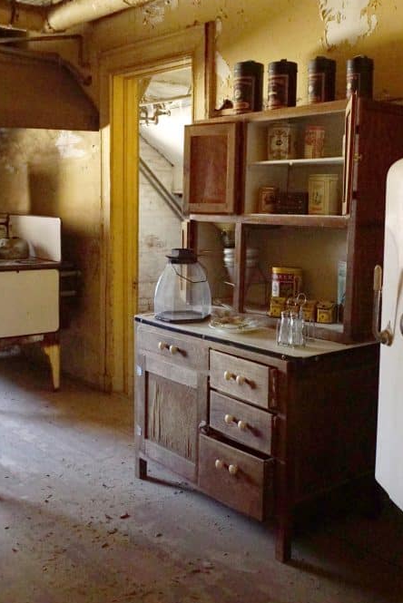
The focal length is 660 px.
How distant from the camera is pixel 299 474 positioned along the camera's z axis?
2447 millimetres

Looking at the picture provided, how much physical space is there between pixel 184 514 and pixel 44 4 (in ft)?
11.8

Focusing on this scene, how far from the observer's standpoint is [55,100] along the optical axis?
169 inches

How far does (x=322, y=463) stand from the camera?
2518mm

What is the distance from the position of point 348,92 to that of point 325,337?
973mm

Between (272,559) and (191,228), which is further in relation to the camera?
(191,228)

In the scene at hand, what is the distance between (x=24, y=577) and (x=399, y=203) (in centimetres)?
178

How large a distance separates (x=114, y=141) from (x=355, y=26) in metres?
1.97

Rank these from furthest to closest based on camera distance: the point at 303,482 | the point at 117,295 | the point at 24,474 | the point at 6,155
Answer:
the point at 6,155
the point at 117,295
the point at 24,474
the point at 303,482

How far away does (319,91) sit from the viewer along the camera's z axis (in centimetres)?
266

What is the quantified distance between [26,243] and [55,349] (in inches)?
33.8

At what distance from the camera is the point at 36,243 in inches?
191

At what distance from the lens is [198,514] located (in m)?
2.83

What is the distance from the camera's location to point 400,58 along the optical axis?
8.59ft

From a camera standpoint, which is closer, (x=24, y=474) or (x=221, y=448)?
(x=221, y=448)

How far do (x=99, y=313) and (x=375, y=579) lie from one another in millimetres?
2699

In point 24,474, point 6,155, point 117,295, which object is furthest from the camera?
point 6,155

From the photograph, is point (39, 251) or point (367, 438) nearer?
point (367, 438)

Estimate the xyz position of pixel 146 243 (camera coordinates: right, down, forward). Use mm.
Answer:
(-537, -572, 6398)

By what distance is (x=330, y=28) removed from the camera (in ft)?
9.42

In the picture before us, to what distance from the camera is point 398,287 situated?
6.03ft

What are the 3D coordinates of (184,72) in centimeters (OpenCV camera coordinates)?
(-14, -191, 536)

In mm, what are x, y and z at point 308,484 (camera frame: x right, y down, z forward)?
(399, 683, 2484)
